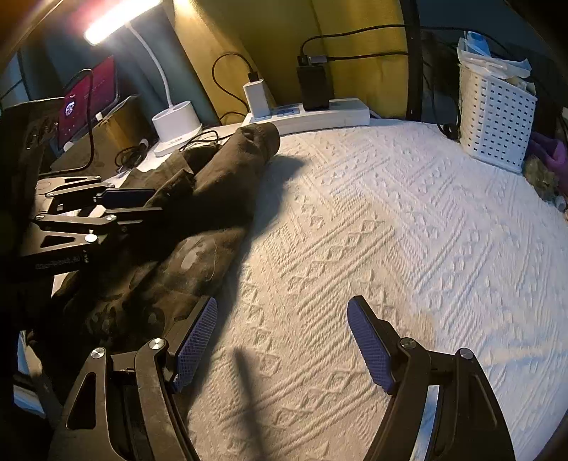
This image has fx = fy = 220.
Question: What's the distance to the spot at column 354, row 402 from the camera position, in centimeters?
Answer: 8.7 centimeters

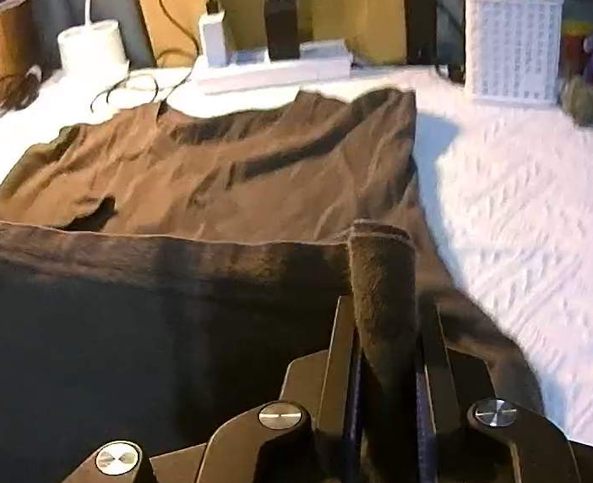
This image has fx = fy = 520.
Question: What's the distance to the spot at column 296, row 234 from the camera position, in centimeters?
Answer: 36.0 centimeters

